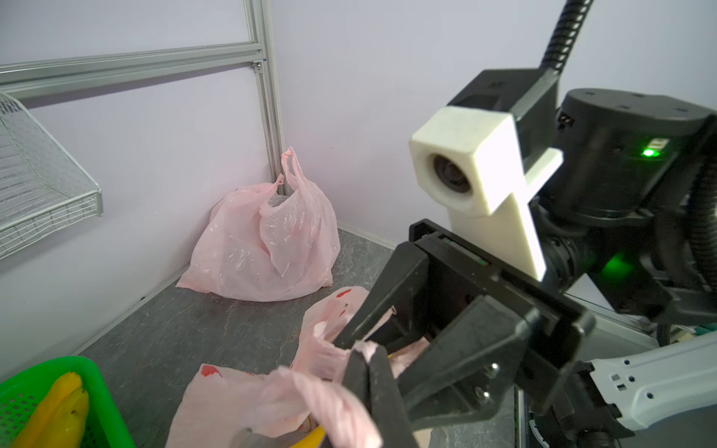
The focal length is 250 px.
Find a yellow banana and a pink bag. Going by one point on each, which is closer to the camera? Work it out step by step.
Yellow banana: at (68, 383), depth ≈ 30.9 cm
Pink bag: at (265, 252), depth ≈ 56.2 cm
Compare the depths: 30.9 < 56.2
Answer: yellow banana
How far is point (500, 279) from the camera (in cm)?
12.0
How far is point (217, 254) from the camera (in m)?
0.514
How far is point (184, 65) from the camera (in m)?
0.455
